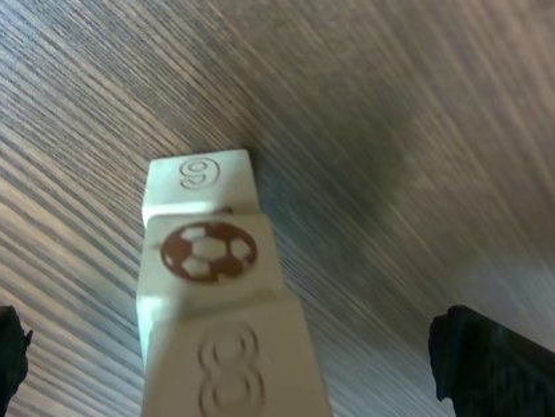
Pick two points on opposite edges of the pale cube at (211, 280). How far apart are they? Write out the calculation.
True size ≈ 3.0 cm
Endpoints: (137, 287), (281, 275)
Size in the image = √((281 − 137)² + (287 − 275)²) = 144 px
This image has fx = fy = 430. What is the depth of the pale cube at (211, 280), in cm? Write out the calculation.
Depth = focal length × true size / size in the image = 430 × 3.0 / 144 = 9.0 cm
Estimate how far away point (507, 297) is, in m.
0.18
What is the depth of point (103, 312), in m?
0.17
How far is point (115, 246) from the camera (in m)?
0.15
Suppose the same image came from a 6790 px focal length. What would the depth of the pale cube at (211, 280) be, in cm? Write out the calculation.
Depth = focal length × true size / size in the image = 6790 × 3.0 / 144 = 141.5 cm
